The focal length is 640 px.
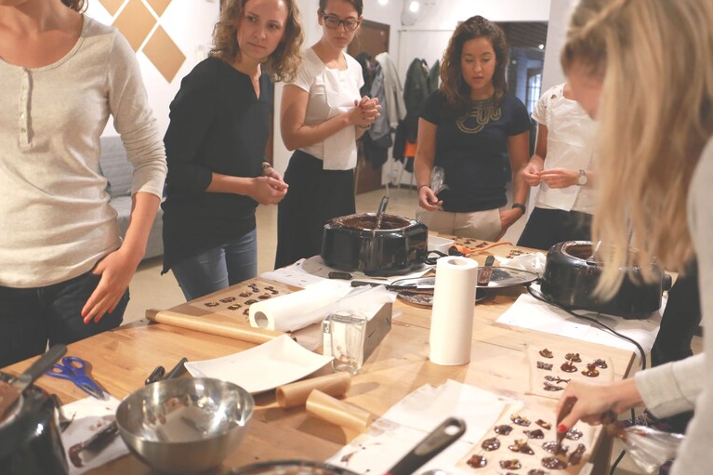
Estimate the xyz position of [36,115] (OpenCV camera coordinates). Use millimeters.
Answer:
(-694, -264, 1375)

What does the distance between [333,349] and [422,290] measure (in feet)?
1.77

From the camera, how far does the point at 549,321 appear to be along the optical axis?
170 centimetres

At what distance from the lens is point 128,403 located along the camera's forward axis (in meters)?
0.99

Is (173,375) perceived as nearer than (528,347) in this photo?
Yes

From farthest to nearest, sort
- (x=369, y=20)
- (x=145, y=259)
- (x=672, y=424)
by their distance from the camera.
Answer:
(x=369, y=20), (x=145, y=259), (x=672, y=424)

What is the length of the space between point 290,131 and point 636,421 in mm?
1707

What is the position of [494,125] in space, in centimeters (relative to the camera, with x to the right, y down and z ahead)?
(58, -47, 271)

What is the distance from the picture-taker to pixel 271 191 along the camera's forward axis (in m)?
2.06

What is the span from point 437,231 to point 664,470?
1.24m

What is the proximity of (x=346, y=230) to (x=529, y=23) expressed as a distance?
334 inches

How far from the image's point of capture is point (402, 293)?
1.85 m

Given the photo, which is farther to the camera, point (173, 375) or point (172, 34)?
point (172, 34)

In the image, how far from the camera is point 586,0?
722 mm

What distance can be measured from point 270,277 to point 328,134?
2.88ft

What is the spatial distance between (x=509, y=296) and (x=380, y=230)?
1.45 ft

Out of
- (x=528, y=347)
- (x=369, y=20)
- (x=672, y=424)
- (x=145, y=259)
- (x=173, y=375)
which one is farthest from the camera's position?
(x=369, y=20)

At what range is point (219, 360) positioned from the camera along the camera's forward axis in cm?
130

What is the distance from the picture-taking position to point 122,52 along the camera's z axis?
149 centimetres

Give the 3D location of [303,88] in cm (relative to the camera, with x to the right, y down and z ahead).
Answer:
(-22, -61, 262)

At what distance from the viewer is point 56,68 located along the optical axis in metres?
1.40

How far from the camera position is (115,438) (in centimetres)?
101

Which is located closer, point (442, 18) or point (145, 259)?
point (145, 259)
